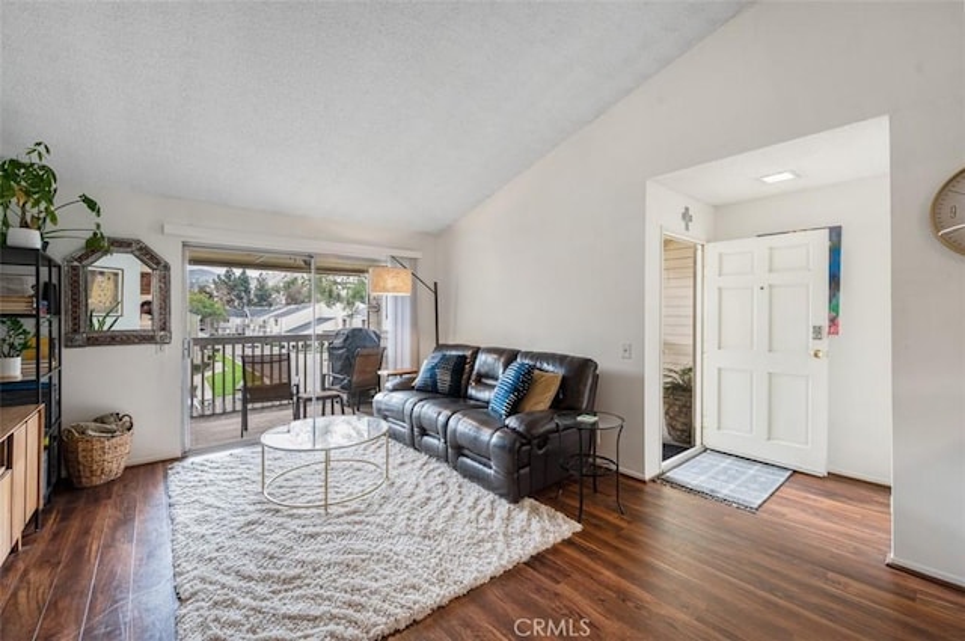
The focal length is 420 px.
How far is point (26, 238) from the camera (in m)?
2.53
